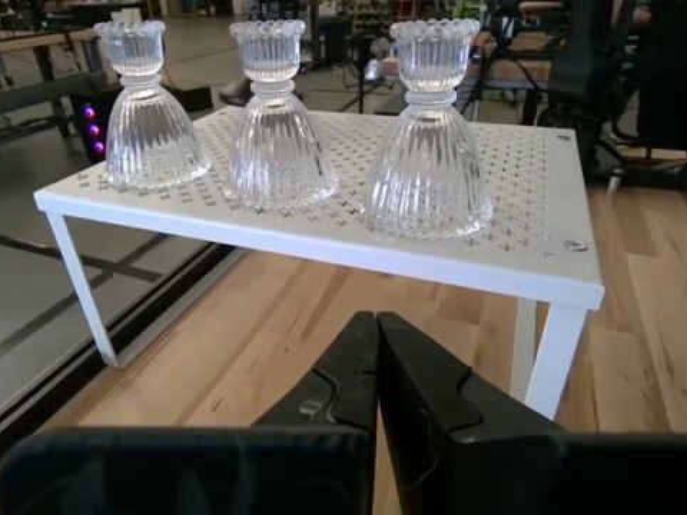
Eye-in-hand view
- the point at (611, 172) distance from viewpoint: 68 cm.
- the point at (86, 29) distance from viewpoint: 318 cm.
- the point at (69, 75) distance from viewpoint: 325 cm.
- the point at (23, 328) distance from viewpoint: 170 cm.
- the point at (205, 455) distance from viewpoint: 3 cm.
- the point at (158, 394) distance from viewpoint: 36 cm.
